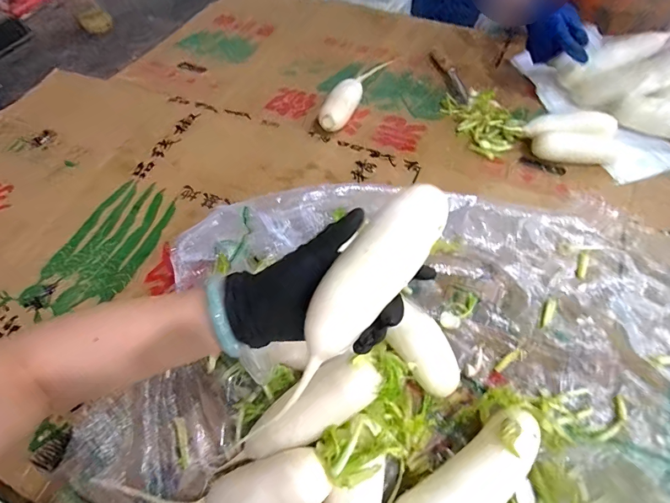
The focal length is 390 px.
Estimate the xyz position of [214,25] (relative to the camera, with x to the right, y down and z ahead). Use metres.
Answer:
(-0.303, -0.570, 0.991)

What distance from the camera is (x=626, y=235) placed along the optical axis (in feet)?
1.916

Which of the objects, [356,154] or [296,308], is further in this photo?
[356,154]

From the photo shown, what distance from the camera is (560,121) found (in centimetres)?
67.1

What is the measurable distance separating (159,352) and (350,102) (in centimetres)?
58.6

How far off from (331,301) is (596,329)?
42.4 centimetres

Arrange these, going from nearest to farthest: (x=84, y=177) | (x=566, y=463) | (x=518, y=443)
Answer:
(x=518, y=443)
(x=566, y=463)
(x=84, y=177)

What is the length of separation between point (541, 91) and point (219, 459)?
0.856 meters

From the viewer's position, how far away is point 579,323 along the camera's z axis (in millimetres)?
527

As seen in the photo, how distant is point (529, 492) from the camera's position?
1.385ft

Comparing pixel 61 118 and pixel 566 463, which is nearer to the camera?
pixel 566 463

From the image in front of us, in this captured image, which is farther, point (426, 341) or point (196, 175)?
point (196, 175)

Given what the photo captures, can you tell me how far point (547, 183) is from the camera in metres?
0.671

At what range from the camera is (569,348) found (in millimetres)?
512

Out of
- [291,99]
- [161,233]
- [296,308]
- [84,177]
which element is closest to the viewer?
[296,308]

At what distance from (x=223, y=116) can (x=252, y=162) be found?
15.2cm

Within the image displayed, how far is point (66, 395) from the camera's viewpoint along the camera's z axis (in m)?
0.302

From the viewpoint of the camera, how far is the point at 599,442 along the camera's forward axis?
45.2 cm

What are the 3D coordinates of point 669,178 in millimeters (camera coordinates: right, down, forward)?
(547, -118, 643)

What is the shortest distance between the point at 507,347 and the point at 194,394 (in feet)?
1.343

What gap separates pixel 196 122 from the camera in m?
0.797

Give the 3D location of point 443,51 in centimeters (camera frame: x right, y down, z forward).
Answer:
(23.7, -43.5, 85.7)

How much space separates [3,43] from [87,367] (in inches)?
45.26
